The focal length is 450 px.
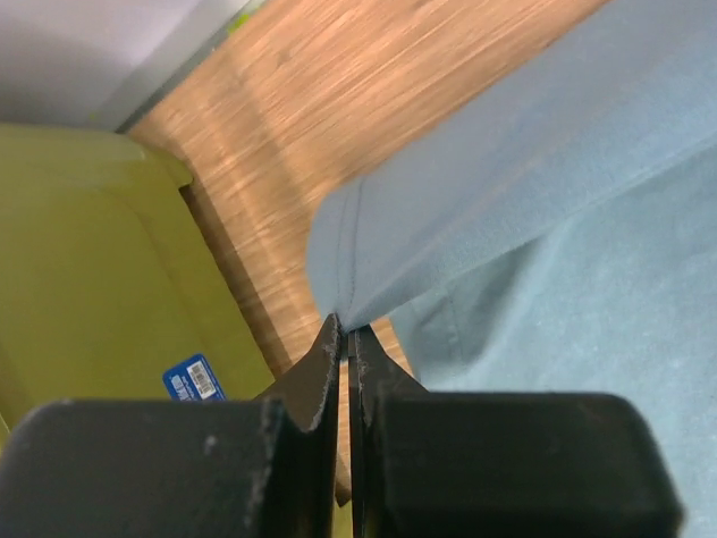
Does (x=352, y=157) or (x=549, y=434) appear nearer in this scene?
(x=549, y=434)

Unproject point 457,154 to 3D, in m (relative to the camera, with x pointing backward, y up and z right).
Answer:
(-0.201, 0.051, 0.045)

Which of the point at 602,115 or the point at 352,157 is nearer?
the point at 602,115

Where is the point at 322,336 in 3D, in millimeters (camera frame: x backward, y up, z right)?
(-124, -19, -10)

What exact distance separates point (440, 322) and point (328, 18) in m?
0.172

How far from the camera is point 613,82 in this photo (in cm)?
16.5

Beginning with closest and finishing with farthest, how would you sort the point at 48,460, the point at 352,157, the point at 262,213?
the point at 48,460 < the point at 352,157 < the point at 262,213

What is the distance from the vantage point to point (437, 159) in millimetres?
208

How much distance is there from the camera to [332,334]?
12.5 cm

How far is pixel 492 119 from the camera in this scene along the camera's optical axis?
0.647 feet

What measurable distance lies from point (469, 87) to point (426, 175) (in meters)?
0.050

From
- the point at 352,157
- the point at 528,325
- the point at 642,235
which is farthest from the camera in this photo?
the point at 352,157

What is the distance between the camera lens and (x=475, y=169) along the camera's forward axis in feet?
0.620

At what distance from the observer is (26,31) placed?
0.238 m

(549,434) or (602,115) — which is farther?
(602,115)

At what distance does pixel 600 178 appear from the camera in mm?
165

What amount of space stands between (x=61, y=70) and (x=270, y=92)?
13.9 centimetres

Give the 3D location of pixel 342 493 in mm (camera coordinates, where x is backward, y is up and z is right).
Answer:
(-87, -44, -3)

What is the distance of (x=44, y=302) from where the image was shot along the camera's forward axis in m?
0.176

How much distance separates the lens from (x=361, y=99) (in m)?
0.236

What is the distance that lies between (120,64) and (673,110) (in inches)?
12.40

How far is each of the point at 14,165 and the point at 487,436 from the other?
235 millimetres

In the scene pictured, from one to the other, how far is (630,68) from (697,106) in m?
0.028
